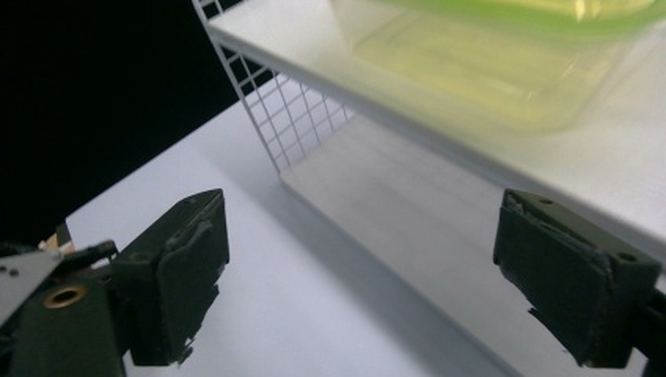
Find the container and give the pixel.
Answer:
(486, 71)

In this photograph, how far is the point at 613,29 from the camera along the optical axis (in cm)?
8.9

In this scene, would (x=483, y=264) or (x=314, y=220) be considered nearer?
(x=483, y=264)

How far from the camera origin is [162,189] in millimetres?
467

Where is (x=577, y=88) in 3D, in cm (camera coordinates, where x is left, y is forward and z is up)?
(-9.6, 13.2, 3.9)

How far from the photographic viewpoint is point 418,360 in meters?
0.273

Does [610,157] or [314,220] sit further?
[314,220]

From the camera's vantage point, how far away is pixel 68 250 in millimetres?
442

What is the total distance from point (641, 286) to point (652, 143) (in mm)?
87

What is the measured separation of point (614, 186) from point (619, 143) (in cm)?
2.1

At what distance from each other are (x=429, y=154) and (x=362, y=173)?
0.079m

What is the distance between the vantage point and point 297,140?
1.501 feet

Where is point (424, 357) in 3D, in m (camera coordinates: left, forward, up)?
(-0.075, 0.274, -0.137)

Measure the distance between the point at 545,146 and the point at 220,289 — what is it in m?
0.322

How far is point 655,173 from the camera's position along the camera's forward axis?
112 mm

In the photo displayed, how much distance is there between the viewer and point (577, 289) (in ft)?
0.225

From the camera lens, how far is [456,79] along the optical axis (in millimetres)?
162

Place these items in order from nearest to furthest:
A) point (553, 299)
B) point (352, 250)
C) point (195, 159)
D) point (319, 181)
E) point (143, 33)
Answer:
point (553, 299), point (352, 250), point (319, 181), point (195, 159), point (143, 33)
